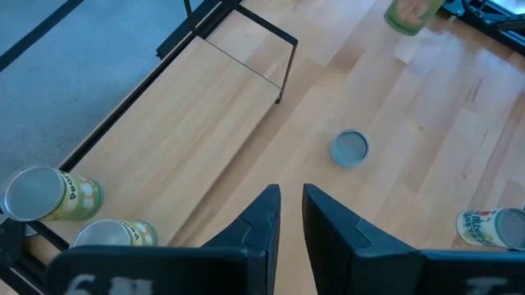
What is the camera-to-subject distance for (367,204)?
0.489 meters

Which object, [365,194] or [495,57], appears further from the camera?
[495,57]

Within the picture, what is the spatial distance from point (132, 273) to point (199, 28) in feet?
1.926

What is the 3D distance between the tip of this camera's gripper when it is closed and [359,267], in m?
0.056

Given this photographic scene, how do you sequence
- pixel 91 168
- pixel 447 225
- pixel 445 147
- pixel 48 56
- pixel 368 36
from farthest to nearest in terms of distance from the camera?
pixel 48 56, pixel 368 36, pixel 445 147, pixel 447 225, pixel 91 168

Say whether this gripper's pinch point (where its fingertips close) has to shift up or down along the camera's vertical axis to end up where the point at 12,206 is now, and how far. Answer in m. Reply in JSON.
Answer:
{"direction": "down", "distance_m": 0.048}

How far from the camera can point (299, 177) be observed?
49.4cm

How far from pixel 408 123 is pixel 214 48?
0.416 metres

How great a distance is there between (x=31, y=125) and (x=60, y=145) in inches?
7.51

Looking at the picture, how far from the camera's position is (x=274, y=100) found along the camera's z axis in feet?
1.598

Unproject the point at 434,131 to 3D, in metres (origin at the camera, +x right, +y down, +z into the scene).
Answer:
(0.347, -0.038, 0.539)

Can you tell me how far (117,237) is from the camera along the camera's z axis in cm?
31.1

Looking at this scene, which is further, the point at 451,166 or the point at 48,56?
the point at 48,56

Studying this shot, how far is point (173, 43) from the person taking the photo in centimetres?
94.2

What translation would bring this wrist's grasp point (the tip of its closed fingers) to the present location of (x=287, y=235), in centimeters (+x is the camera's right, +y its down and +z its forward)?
(3.0, 13.0, 35.4)

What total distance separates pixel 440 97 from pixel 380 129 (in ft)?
0.534

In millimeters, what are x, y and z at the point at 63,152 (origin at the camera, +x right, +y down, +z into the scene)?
(-997, 9, 1302)

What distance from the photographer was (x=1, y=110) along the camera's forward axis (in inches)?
52.81

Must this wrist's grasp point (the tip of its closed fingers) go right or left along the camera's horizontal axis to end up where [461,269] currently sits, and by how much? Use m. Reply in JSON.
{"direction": "right", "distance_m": 0.016}

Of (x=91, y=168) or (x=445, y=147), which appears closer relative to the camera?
(x=91, y=168)

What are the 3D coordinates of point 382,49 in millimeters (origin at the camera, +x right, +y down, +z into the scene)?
(260, -224, 585)

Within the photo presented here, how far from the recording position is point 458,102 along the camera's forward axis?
56.3 centimetres

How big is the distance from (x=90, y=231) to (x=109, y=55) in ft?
4.843

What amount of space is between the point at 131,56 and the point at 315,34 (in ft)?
4.157

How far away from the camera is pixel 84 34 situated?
1.498 m

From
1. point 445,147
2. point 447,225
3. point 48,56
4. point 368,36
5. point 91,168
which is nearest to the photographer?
point 91,168

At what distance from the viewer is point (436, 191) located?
19.89 inches
